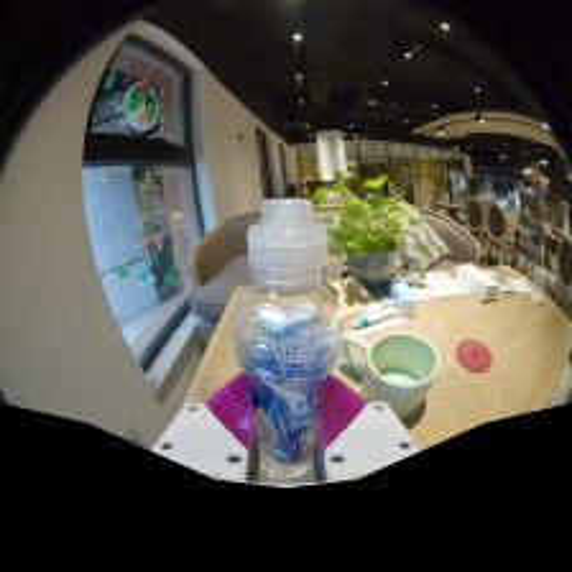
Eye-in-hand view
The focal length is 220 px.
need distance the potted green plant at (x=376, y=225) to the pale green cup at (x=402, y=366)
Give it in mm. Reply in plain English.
The distance from the potted green plant at (x=376, y=225) to the pale green cup at (x=402, y=366) is 315mm.
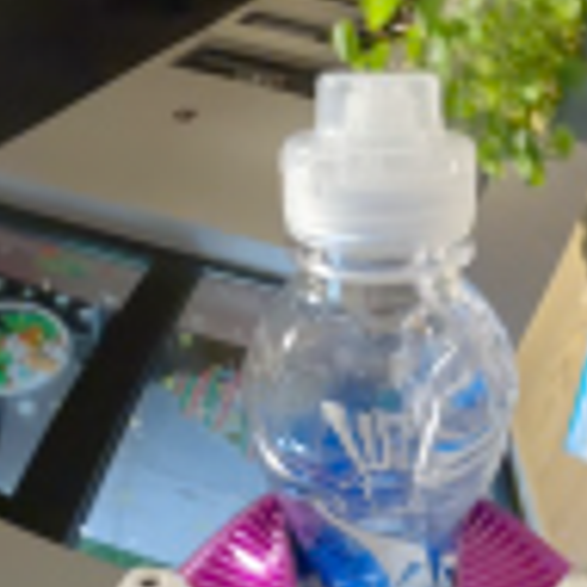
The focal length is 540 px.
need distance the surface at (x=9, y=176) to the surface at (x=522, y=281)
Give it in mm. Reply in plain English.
The distance from the surface at (x=9, y=176) to the surface at (x=522, y=281) is 1854mm.
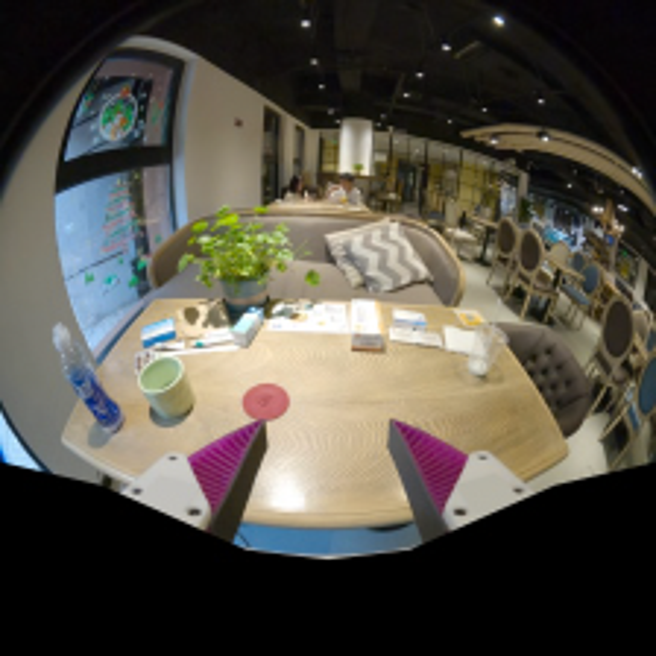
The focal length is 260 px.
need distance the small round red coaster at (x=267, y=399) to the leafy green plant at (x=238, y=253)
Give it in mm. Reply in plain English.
The distance from the small round red coaster at (x=267, y=399) to the leafy green plant at (x=238, y=253) is 356mm.
